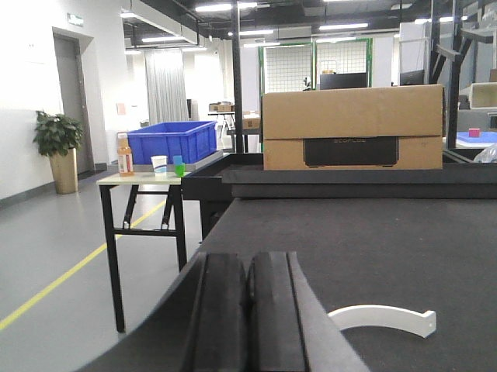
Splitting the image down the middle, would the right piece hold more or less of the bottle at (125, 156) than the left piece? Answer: less
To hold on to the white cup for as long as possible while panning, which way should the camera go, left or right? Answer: left
